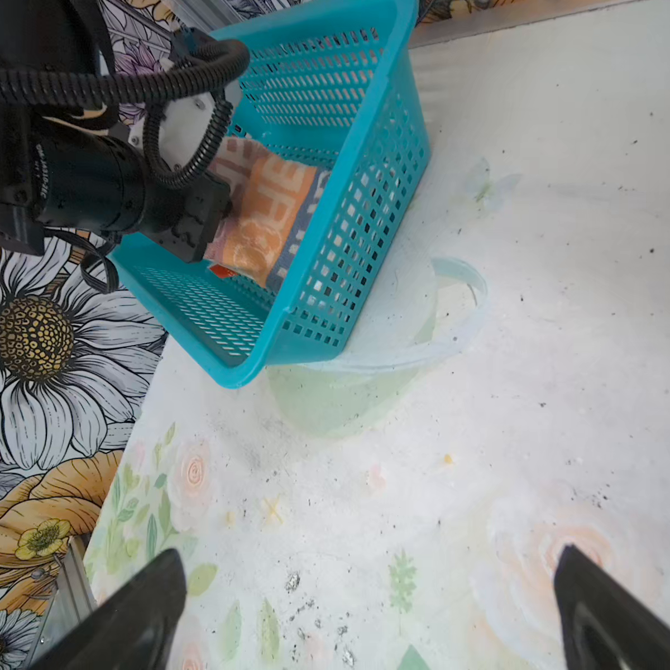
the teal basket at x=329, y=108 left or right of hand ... Left.
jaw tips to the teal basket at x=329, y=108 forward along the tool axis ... 364 millimeters.
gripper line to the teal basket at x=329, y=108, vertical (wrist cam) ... 123 millimeters up.
